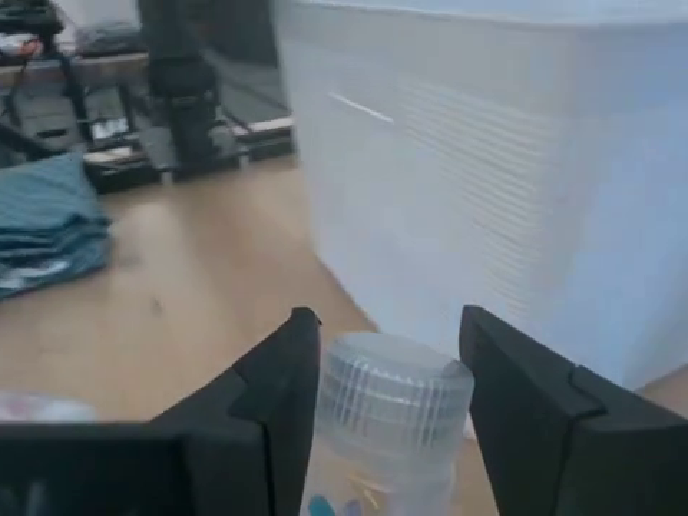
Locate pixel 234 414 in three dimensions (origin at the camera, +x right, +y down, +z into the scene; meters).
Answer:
(-0.014, 0.020, 0.060)

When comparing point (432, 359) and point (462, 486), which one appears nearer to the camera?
point (432, 359)

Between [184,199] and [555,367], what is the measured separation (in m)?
0.54

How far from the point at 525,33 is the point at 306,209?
37.7 cm

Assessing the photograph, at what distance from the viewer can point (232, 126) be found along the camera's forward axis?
0.68m

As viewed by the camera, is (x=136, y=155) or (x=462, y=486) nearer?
(x=462, y=486)

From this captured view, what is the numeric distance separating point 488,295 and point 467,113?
85 millimetres

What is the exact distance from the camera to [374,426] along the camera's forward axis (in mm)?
95

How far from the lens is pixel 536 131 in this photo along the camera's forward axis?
170mm

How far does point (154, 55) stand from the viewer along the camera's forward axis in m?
0.55

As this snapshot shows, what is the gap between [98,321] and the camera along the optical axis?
0.36m

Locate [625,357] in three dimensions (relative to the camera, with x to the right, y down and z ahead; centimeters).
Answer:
(15.6, 5.5, 25.7)

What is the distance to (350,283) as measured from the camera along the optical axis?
1.215 feet

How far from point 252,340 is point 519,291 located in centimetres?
20.0

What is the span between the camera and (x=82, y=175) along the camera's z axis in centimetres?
51.5

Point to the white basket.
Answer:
(576, 188)

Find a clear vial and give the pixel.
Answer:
[383,417]

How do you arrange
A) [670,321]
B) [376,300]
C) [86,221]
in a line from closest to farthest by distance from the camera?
[670,321] → [376,300] → [86,221]

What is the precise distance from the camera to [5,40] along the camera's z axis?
1491 millimetres
